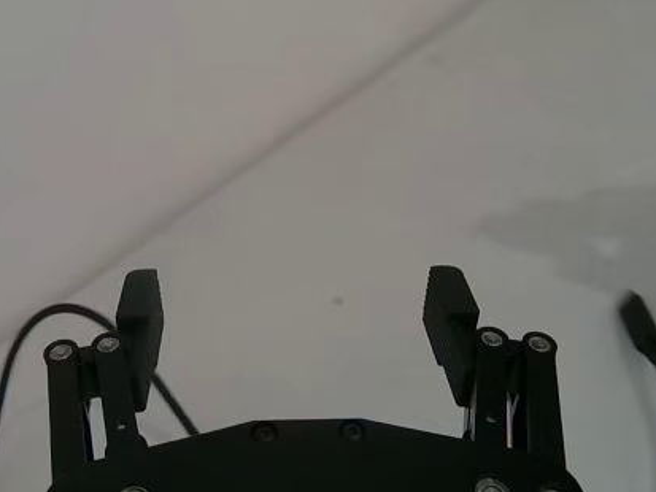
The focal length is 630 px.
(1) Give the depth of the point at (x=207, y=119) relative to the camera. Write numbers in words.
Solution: forty-seven centimetres
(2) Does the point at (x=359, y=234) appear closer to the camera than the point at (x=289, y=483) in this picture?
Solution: nope
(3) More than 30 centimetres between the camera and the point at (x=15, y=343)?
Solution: yep
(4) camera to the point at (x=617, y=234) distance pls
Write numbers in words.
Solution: thirty-four centimetres
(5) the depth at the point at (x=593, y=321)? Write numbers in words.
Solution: thirty centimetres
